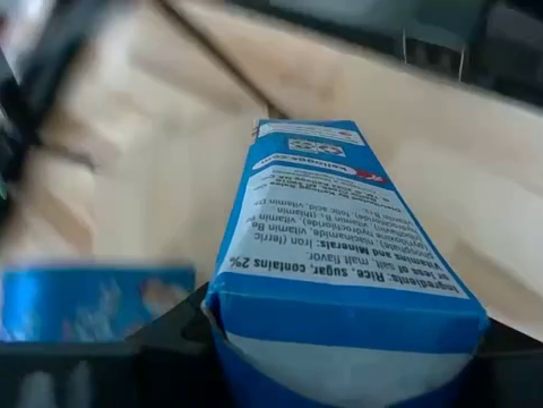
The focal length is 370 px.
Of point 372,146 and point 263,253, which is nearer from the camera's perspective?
point 263,253

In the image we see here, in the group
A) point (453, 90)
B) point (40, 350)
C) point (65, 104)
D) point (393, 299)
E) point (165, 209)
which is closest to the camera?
point (40, 350)

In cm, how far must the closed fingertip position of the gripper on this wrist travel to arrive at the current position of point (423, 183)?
18.9

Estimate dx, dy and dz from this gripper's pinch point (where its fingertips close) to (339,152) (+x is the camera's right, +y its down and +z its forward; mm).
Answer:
(9, -37, 9)

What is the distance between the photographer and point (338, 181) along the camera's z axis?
0.326 feet

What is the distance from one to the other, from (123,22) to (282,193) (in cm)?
43.9

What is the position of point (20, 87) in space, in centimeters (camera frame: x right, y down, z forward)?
(-31.1, -14.4, 46.0)

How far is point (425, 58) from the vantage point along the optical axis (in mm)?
271

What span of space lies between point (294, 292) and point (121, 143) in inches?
12.76

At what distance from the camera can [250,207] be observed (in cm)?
8.4

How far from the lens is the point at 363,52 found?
11.78 inches

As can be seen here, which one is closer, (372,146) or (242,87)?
(372,146)

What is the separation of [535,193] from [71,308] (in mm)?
288

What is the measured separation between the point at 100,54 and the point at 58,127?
0.104m

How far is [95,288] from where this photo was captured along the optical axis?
0.670 feet

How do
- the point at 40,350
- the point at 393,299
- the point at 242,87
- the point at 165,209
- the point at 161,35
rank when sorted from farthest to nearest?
the point at 161,35
the point at 242,87
the point at 165,209
the point at 393,299
the point at 40,350

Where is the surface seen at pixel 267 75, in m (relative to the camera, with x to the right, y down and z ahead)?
(-0.003, -0.118, 0.336)

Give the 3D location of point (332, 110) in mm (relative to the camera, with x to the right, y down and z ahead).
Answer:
(51, -78, 305)

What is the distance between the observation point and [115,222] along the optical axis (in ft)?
1.093

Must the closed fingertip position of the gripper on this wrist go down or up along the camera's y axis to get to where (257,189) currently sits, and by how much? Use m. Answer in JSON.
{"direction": "up", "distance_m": 0.024}

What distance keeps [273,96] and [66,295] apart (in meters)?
0.228

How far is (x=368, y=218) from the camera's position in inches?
3.30

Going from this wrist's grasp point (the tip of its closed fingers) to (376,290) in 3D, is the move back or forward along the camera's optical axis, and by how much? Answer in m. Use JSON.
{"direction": "back", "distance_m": 0.048}

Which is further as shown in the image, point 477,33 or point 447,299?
point 477,33

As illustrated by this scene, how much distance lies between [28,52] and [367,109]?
17.28 inches

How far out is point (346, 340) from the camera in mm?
60

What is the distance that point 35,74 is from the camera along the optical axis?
0.465 meters
